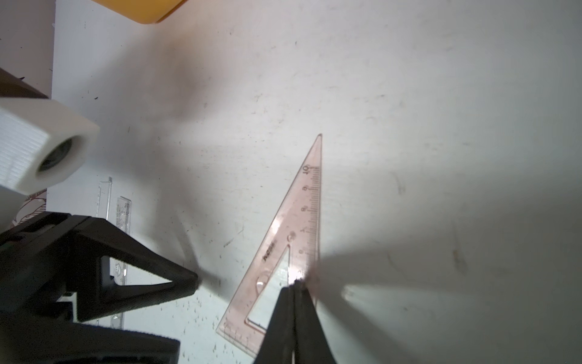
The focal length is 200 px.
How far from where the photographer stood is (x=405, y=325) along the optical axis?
0.272 ft

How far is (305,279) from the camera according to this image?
0.351ft

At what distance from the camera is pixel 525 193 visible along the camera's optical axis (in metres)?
0.065

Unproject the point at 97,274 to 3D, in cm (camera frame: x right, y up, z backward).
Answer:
(-12.2, -5.5, -12.8)

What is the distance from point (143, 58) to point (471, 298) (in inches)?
11.48

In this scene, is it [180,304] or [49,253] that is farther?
[180,304]

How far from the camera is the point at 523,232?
6.6 centimetres

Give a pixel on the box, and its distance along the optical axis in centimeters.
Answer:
(142, 12), 17.3 centimeters

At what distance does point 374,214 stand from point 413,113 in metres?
0.041

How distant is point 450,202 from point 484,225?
0.012 metres

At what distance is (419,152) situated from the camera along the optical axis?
0.262ft

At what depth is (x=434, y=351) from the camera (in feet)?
0.255

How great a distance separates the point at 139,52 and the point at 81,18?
0.792ft

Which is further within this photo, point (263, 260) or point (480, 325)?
point (263, 260)

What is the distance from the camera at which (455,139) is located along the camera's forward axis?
0.243 feet

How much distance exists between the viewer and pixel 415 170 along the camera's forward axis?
8.1 cm

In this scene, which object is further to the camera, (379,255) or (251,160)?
(251,160)

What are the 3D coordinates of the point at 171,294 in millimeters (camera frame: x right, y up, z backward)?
(-80, -72, -138)
